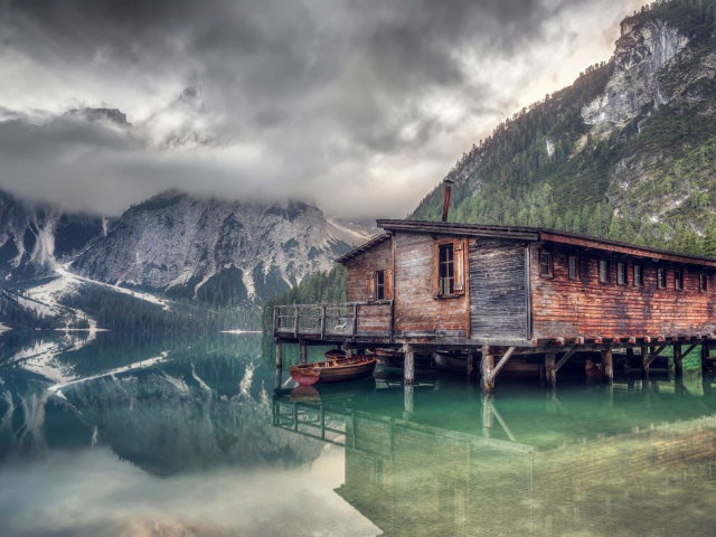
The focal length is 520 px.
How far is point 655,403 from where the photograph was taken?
2298 centimetres

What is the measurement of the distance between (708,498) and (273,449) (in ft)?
37.8

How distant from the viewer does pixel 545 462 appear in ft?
43.0

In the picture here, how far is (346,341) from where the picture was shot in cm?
3238

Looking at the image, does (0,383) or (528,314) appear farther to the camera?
(0,383)

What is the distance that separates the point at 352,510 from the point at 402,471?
2700 mm

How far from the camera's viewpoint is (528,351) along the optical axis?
83.4 ft

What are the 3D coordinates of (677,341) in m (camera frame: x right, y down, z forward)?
(19.26, 4.42, 31.61)

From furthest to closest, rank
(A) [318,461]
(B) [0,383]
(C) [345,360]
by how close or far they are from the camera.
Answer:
(B) [0,383] > (C) [345,360] > (A) [318,461]

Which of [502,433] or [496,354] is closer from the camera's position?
[502,433]

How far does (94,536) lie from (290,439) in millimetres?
8795

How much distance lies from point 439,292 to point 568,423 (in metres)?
9.97

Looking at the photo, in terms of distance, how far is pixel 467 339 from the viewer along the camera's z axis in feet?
82.9

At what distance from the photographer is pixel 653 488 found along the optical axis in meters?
10.7

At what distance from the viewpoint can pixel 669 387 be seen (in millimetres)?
28453

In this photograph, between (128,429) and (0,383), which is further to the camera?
(0,383)

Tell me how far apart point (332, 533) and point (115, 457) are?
1001cm

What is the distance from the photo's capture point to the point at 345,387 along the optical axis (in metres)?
31.0

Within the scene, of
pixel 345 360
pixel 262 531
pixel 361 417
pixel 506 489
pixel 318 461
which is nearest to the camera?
pixel 262 531

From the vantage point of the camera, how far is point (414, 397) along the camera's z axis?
25875mm

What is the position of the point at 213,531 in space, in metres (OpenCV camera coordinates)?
(-2.61, 4.74, 9.43)

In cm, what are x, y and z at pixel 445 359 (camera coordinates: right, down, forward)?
(559, 580, 3338)

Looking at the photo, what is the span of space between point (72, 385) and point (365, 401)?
24751 mm
